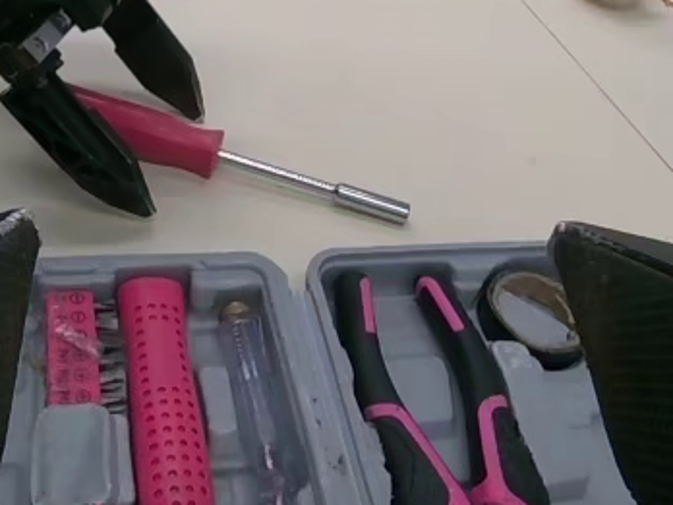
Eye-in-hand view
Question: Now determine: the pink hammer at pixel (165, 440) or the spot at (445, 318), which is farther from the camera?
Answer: It would be the spot at (445, 318).

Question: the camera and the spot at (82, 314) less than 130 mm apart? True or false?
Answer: False

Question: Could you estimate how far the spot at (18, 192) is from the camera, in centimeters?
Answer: The camera is 30.1 cm from the spot at (18, 192).

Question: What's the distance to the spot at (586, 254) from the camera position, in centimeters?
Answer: About 9.9 cm from the camera.

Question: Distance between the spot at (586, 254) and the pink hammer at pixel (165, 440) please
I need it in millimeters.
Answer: ~157 mm

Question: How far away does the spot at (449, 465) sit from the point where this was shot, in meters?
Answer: Close to 0.255 m.

